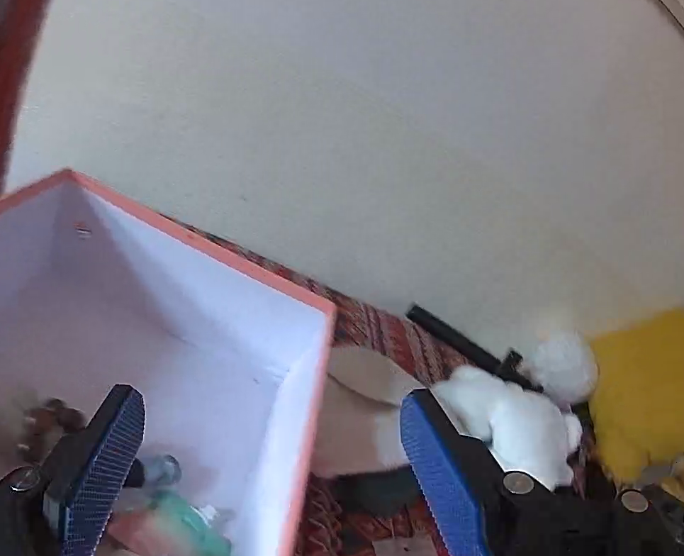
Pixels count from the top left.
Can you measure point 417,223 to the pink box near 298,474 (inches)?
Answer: 21.6 inches
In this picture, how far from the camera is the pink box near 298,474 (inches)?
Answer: 9.7 inches
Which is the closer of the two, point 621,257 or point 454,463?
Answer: point 454,463
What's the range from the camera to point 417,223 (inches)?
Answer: 28.8 inches
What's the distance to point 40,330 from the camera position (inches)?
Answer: 13.1 inches
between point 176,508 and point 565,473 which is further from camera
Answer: point 565,473
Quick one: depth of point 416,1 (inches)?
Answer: 21.7 inches
